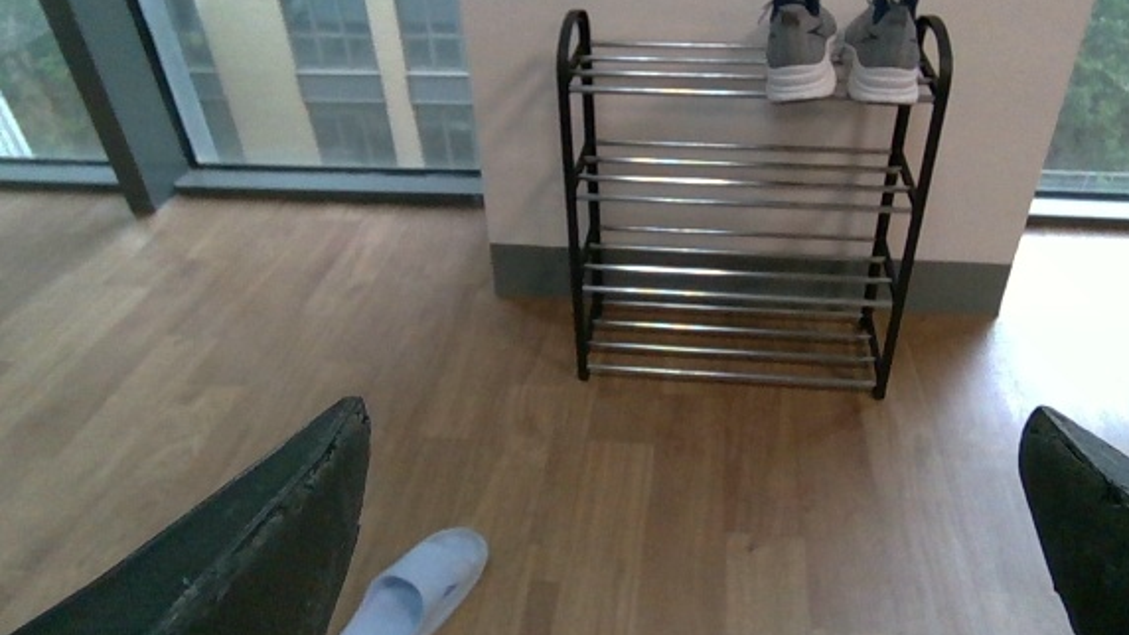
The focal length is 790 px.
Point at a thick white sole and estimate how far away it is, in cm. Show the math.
Position in the image: (814, 81)
Edge pixels: (768, 74), (833, 67)
Size in the image = sqrt((833 - 768)^2 + (74 - 67)^2) = 65 px
True size ≈ 8.3 cm
Distance = focal length * true size / size in the image = 790 * 8.3 / 65 = 100.9 cm
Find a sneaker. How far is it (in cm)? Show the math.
Position in the image: (804, 28)
Edge pixels: (768, 40), (833, 40)
Size in the image = 833 - 768 = 65 px
True size ≈ 8.1 cm
Distance = focal length * true size / size in the image = 790 * 8.1 / 65 = 98.4 cm
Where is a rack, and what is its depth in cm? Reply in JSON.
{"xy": [664, 318], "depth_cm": 133.1}
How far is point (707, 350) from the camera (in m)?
1.236
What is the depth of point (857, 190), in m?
1.229
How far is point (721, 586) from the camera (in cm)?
91.4
